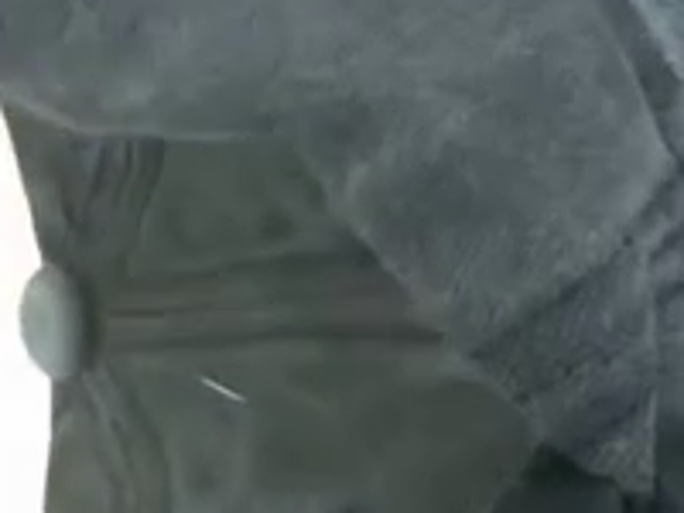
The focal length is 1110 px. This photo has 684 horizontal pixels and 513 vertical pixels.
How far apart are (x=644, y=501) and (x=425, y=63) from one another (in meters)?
0.039

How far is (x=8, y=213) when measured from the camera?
21.4 centimetres

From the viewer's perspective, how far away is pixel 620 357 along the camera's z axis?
0.305 feet

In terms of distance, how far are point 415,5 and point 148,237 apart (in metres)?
0.042

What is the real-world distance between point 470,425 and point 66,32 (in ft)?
0.159

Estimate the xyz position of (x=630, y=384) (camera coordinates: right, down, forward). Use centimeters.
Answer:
(2.5, 1.1, 9.3)

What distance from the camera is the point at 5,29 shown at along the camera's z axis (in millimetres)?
96

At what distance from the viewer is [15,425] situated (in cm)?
22.1

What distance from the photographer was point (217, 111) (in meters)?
0.094

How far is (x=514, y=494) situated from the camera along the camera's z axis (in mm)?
82

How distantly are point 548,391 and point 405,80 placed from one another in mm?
29

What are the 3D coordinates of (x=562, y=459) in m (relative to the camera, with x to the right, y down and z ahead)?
(0.018, 0.017, 0.089)

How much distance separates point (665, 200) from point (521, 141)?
0.015 m

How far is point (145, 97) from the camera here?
3.72 inches

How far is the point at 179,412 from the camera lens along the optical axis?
0.122 meters

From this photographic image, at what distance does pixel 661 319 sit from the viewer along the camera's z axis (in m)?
0.096

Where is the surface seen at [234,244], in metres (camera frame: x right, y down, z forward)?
(-0.010, -0.001, 0.113)

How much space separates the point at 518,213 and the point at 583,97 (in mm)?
12
